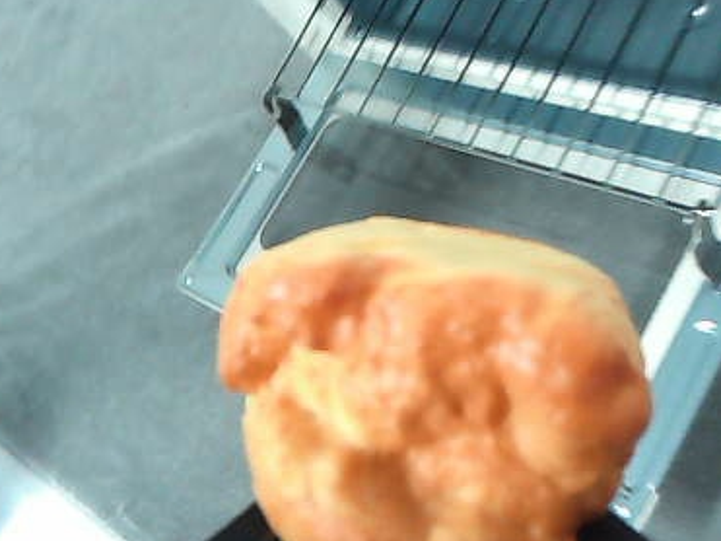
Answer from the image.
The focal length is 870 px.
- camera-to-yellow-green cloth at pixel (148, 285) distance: Yellow-green cloth not visible
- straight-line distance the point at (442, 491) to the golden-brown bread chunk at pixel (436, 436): 0.5cm
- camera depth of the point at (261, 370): 9.5cm
